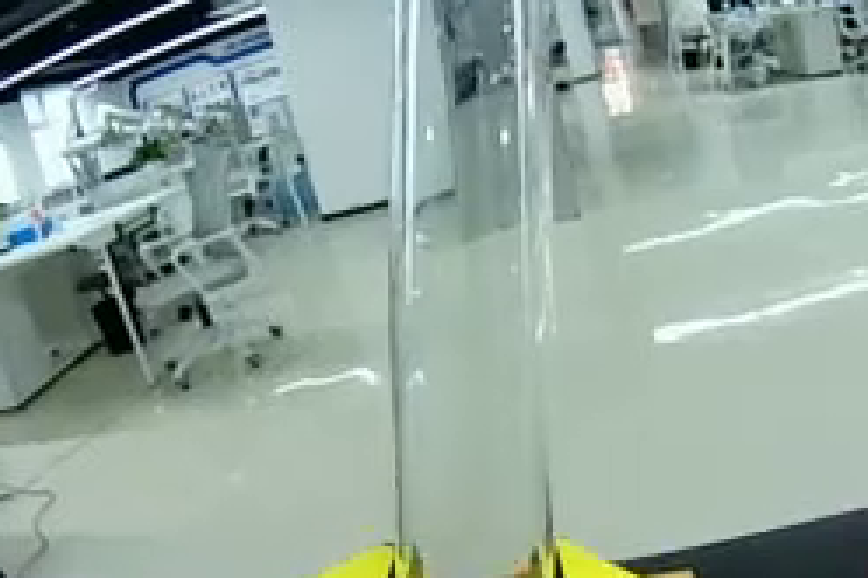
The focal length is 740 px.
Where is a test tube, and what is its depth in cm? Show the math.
Location: (467, 271)
Opposite edges: (397, 425), (544, 425)
Span in the image = 544 - 397 = 147 px
Physical span: about 1.9 cm
Depth = focal length * physical span / span in the image = 740 * 1.9 / 147 = 9.6 cm
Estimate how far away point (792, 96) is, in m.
5.465
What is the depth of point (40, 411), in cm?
308.8
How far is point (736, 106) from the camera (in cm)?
547.2
